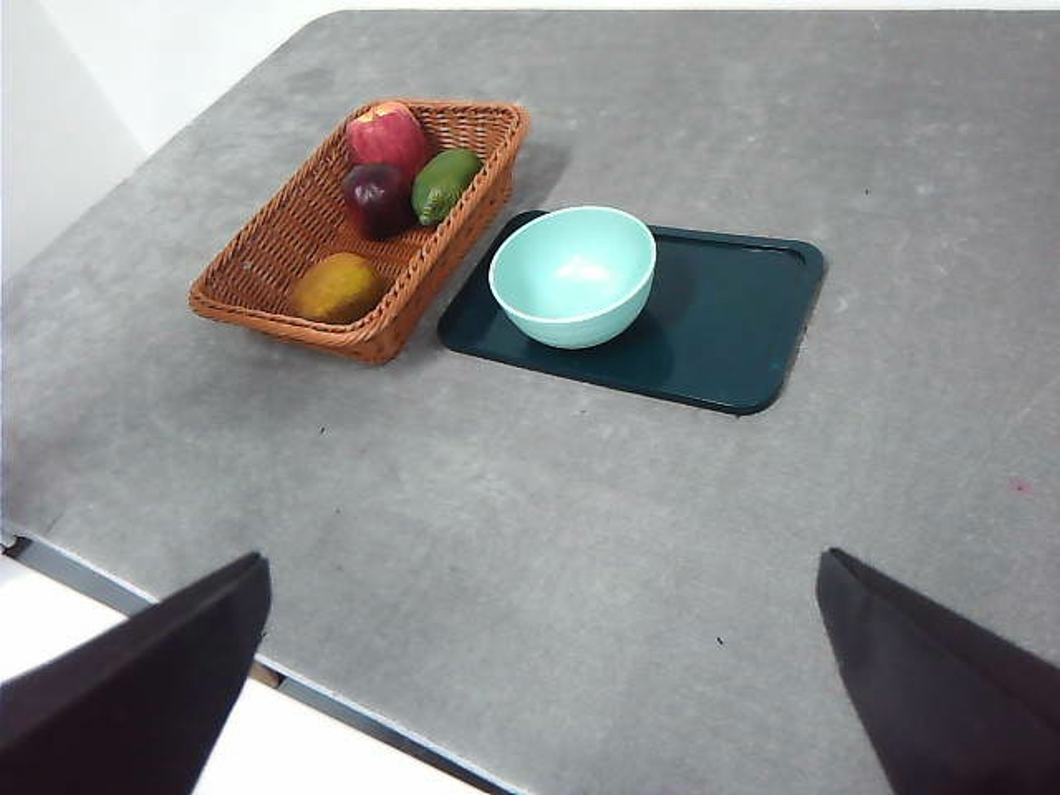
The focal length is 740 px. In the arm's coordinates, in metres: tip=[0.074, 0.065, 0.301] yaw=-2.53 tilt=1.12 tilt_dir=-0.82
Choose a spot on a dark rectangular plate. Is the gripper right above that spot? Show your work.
Dark rectangular plate: at (713, 343)
Spot straight below the gripper: below the picture
Error right in the picture ≈ 0.046 m
Error up in the picture ≈ 0.318 m
Picture right, in the arm's axes = (cos(yaw), sin(yaw)) = (cos(-2.53), sin(-2.53)) = (-0.819, -0.574)
Picture up, in the arm's axes = (-sin(yaw), cos(yaw)) = (0.574, -0.819)
Move = error right × picture right + error up × picture up = 0.046 × (-0.819, -0.574) + 0.318 × (0.574, -0.819) = (0.145, -0.287) m
Goal = tip + move = (0.074, 0.065) + (0.145, -0.287) = (0.219, -0.222) m
Distance to move = √(0.145² + (-0.287)²) = 0.322 m
Lined up (within 0.02 m)? 0.322 ≥ 0.02, so no
